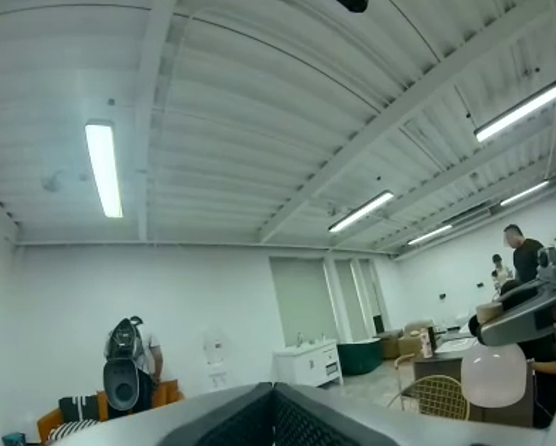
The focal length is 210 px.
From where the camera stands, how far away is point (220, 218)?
322.6cm

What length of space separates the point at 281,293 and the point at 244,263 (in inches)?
34.71

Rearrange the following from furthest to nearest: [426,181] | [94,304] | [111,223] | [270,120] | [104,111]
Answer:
1. [426,181]
2. [111,223]
3. [94,304]
4. [270,120]
5. [104,111]

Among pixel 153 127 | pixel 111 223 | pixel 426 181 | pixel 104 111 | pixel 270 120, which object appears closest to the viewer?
pixel 104 111

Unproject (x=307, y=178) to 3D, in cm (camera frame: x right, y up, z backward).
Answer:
(36.8, 57.4, -277.9)

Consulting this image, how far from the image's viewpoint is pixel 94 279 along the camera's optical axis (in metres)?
2.31

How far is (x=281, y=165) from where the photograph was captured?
2.48m

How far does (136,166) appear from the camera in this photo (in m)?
1.72

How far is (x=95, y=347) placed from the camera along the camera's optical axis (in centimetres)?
188.3

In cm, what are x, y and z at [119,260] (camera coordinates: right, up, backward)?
(-228.2, -44.3, -263.6)

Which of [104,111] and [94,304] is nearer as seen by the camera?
[104,111]

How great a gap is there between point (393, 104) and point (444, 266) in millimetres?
4895

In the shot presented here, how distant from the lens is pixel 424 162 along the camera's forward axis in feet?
9.04

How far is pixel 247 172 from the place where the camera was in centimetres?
247.9

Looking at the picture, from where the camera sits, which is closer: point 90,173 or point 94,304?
point 90,173

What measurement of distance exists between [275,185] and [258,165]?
1.465 ft

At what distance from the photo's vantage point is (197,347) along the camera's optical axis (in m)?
2.56

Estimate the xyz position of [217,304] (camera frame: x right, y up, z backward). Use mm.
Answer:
(-933, -1228, -3035)

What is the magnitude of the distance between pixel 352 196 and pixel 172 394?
12.519ft

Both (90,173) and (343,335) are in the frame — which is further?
(343,335)

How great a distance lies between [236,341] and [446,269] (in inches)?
214.43

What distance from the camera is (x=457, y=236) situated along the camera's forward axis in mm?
4691

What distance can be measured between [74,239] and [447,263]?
301.92 inches
